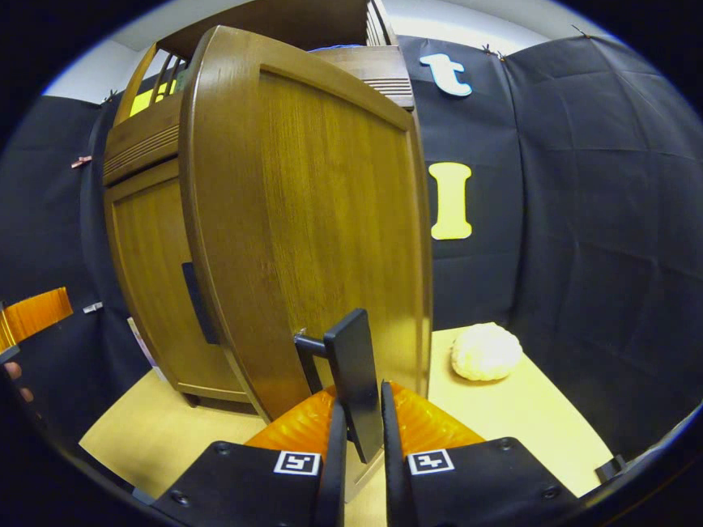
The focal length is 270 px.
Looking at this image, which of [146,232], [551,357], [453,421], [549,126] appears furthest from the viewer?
[551,357]

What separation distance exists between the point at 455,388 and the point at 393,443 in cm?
54.9

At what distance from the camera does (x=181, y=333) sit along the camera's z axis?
0.36 meters

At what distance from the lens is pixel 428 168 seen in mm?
819

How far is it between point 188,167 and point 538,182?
1103 millimetres

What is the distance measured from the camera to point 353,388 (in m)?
0.11

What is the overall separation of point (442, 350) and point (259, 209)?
0.70m

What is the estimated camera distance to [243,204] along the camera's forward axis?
0.347 ft

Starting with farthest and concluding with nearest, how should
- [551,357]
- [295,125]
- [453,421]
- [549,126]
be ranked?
[551,357]
[549,126]
[295,125]
[453,421]

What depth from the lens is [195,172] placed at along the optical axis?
8.2 cm

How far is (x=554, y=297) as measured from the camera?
77.3cm

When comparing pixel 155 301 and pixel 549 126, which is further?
pixel 549 126

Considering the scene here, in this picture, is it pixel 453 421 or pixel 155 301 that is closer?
pixel 453 421

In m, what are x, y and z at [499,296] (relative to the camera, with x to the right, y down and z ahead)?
(0.650, 0.164, 0.997)

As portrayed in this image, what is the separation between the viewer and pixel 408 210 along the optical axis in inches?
10.83

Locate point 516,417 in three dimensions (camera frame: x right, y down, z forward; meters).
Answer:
(0.330, 0.353, 0.354)

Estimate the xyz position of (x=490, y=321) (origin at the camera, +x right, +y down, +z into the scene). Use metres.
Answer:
(0.635, 0.302, 1.035)

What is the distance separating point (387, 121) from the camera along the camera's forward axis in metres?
0.22

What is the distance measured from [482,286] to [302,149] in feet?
3.38

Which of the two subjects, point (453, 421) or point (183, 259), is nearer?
point (453, 421)

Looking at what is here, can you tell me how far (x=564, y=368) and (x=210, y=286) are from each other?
1163mm

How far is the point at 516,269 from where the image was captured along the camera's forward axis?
965 mm

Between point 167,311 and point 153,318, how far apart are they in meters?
0.05
